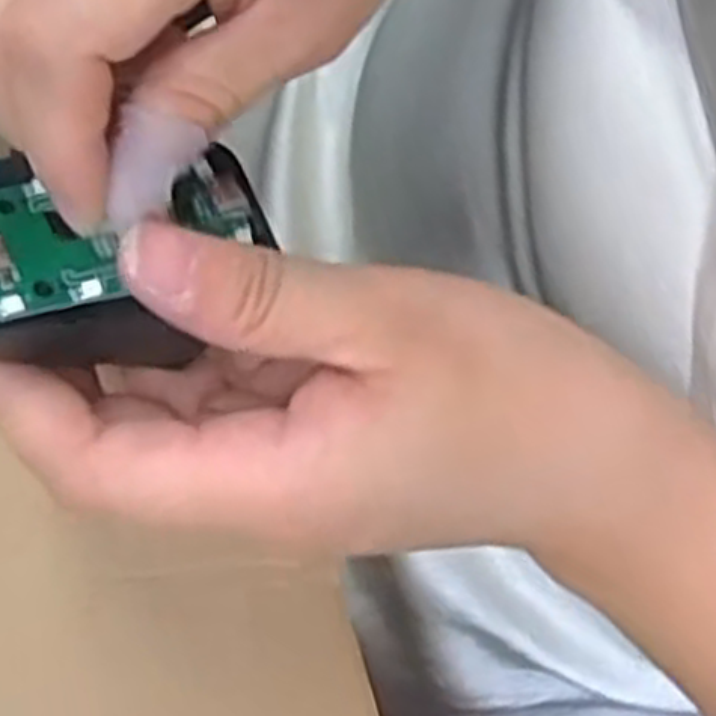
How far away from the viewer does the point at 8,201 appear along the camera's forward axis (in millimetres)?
216

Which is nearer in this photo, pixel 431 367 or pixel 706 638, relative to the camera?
pixel 431 367

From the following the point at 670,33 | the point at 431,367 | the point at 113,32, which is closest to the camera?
the point at 113,32

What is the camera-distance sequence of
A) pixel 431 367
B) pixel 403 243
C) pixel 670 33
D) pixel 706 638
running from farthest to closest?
pixel 403 243 → pixel 670 33 → pixel 706 638 → pixel 431 367

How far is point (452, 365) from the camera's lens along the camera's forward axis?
20.6 cm

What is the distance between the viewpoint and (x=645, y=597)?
242mm

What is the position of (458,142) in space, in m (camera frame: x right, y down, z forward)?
(0.032, -0.070, 0.363)

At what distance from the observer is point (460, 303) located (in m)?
0.212

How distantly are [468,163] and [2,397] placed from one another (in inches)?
7.68

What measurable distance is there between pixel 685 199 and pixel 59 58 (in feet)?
0.591

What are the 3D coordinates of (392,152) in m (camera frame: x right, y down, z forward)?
(0.011, -0.068, 0.368)

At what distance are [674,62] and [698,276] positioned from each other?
0.057m

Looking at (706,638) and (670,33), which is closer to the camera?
(706,638)

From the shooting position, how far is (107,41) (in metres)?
0.182

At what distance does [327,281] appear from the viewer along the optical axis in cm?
21.1

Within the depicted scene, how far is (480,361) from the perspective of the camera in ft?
0.680

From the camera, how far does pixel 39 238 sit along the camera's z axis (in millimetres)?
213

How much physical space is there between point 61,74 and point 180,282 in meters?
0.044

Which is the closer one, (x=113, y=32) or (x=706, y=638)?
(x=113, y=32)

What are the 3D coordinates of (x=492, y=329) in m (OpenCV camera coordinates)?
(0.024, -0.006, 0.211)

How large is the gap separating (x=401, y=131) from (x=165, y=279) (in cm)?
18.4

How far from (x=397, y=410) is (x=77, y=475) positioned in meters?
0.059

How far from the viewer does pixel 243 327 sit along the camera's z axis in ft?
0.688
